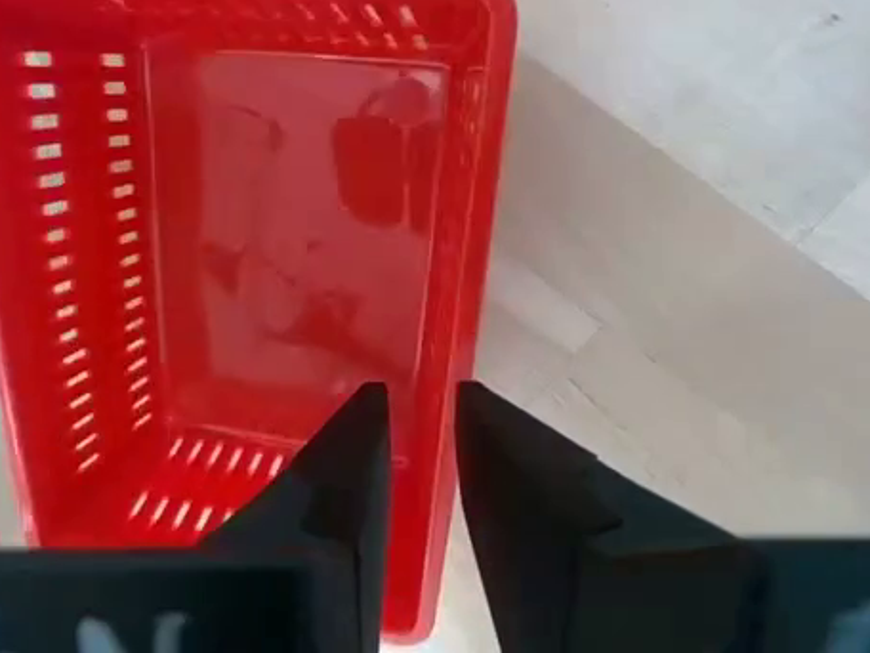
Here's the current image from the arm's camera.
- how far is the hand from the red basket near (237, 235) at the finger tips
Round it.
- ~10 cm
